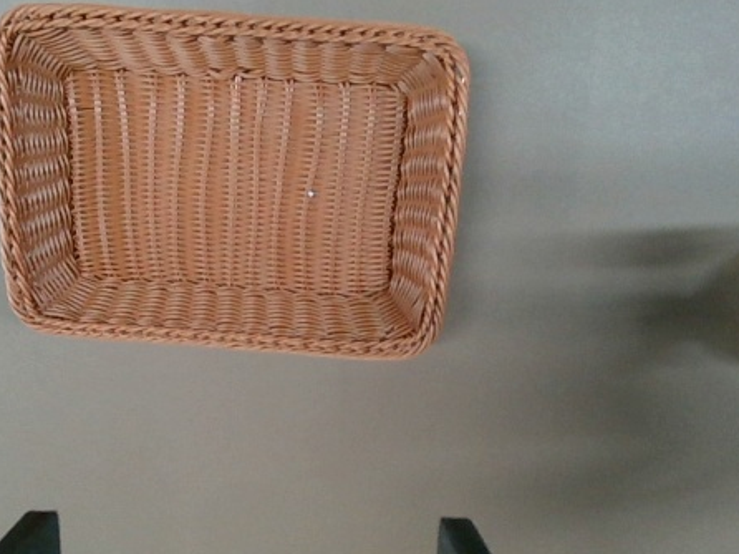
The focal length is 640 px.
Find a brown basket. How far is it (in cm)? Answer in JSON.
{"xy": [221, 178], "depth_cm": 53.3}
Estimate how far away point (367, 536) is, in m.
0.624
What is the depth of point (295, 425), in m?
0.595
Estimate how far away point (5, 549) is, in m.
0.130
